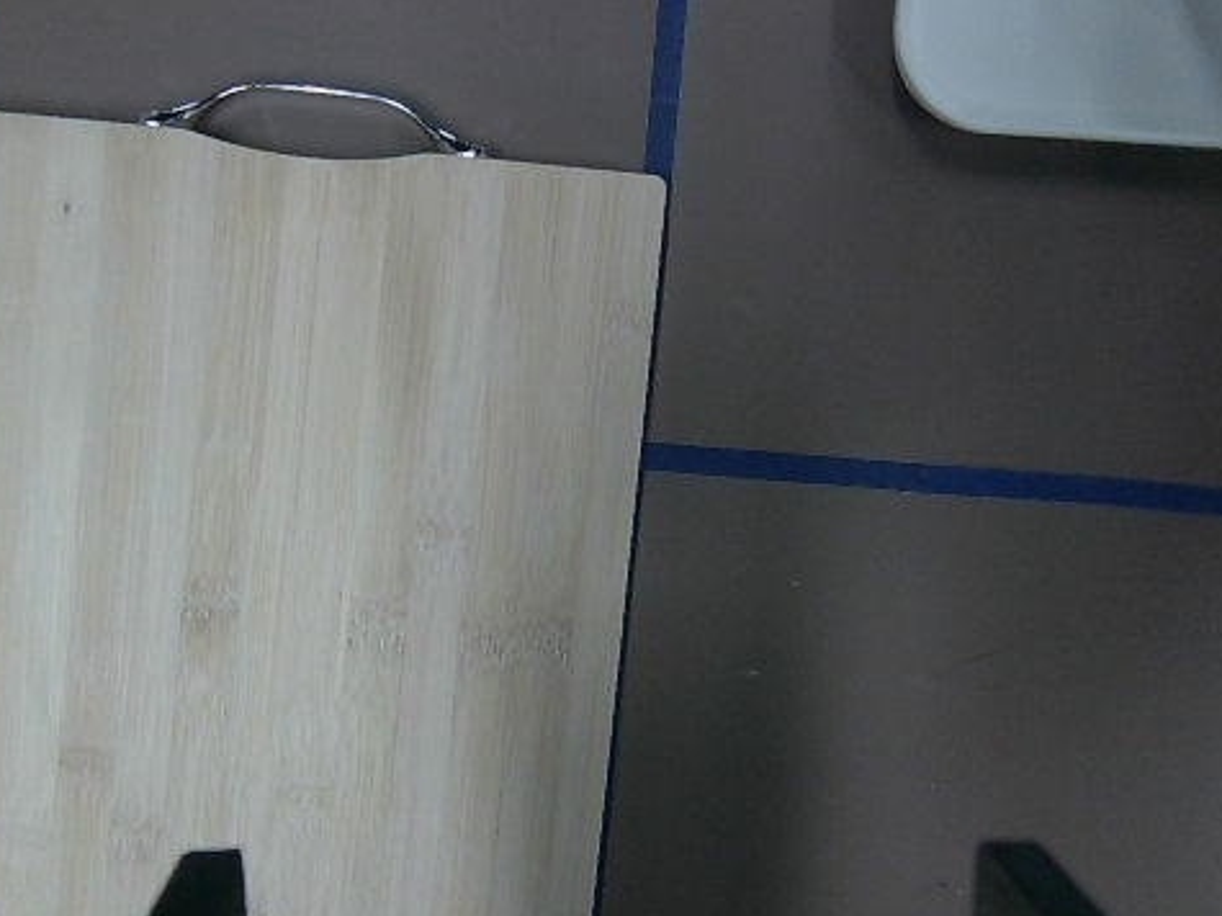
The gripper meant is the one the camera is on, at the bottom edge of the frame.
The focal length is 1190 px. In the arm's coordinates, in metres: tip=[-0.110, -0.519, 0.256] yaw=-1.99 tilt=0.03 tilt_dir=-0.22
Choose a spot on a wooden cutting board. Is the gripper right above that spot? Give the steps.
Wooden cutting board: at (279, 467)
Spot straight below the gripper: (547, 563)
Offset right in the picture ~ -0.091 m
Offset up in the picture ~ 0.034 m
Picture right, in the arm's axes = (cos(yaw), sin(yaw)) = (cos(-1.99), sin(-1.99)) = (-0.407, -0.913)
Picture up, in the arm's axes = (-sin(yaw), cos(yaw)) = (0.913, -0.407)
Move = offset right * picture right + offset up * picture up = -0.091 * (-0.407, -0.913) + 0.034 * (0.913, -0.407) = (0.068, 0.069) m
New position = tip + move = (-0.110, -0.519) + (0.068, 0.069) = (-0.042, -0.450) m
Distance to move = sqrt(0.068**2 + 0.069**2) = 0.097 m
Lined up (within 0.02 m)? 0.097 >= 0.02, so no
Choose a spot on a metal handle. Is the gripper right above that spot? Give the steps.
Metal handle: at (194, 111)
Spot straight below the gripper: (547, 563)
Offset right in the picture ~ -0.118 m
Offset up in the picture ~ 0.153 m
Picture right, in the arm's axes = (cos(yaw), sin(yaw)) = (cos(-1.99), sin(-1.99)) = (-0.407, -0.913)
Picture up, in the arm's axes = (-sin(yaw), cos(yaw)) = (0.913, -0.407)
Move = offset right * picture right + offset up * picture up = -0.118 * (-0.407, -0.913) + 0.153 * (0.913, -0.407) = (0.188, 0.045) m
New position = tip + move = (-0.110, -0.519) + (0.188, 0.045) = (0.078, -0.474) m
Distance to move = sqrt(0.188**2 + 0.045**2) = 0.193 m
Lined up (within 0.02 m)? 0.193 >= 0.02, so no
